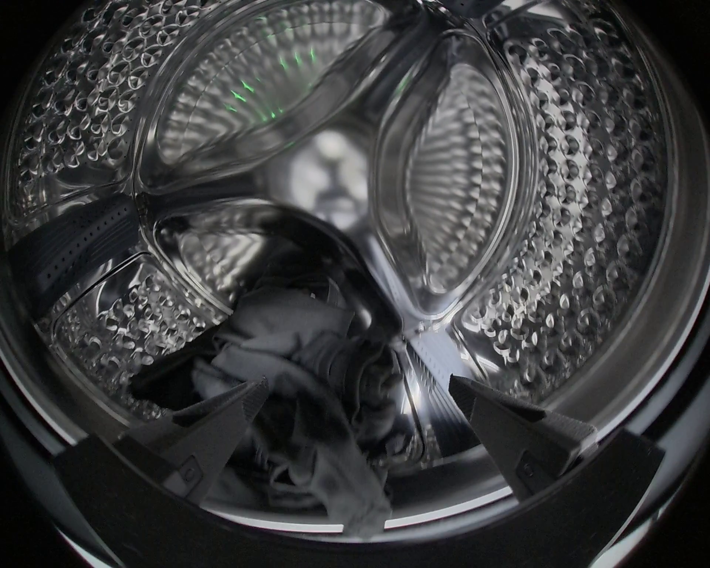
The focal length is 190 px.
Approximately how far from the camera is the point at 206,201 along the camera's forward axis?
0.580 ft

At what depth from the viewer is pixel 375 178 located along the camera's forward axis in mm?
168

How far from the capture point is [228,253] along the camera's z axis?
0.219m

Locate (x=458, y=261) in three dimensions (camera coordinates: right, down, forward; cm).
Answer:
(14.8, -3.1, 25.2)

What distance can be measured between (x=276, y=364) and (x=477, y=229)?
0.927 feet

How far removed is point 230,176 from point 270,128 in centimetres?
6.5

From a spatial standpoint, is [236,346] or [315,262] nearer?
[236,346]

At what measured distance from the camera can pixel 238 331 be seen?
16.1cm

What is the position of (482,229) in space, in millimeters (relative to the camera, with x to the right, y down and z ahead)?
(176, -75, 229)

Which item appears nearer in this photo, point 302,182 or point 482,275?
point 302,182

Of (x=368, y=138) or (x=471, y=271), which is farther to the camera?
(x=471, y=271)

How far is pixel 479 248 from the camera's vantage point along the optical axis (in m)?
0.238

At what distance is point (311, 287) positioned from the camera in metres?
0.206

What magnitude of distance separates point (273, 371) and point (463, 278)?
0.262 m

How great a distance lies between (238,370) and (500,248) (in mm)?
325

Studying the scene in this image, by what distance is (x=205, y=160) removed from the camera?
0.486 feet

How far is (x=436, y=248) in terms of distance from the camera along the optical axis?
0.236 meters
